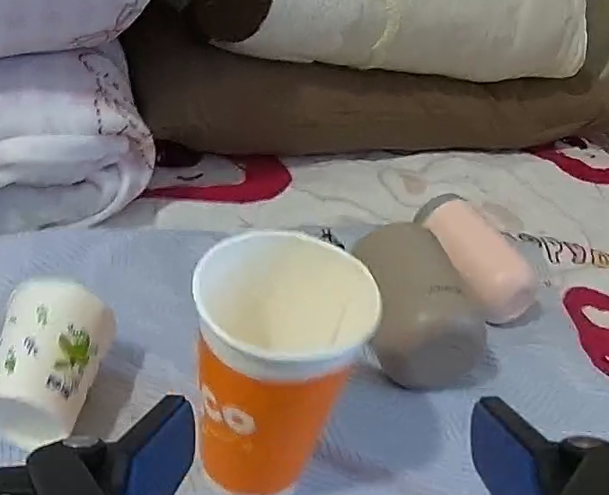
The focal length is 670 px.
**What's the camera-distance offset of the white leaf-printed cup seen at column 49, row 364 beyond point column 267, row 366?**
about 6.6 centimeters

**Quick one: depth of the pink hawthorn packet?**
not in view

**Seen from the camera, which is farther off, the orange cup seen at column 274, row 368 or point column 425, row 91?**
point column 425, row 91

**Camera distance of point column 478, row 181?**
about 76.1 centimeters

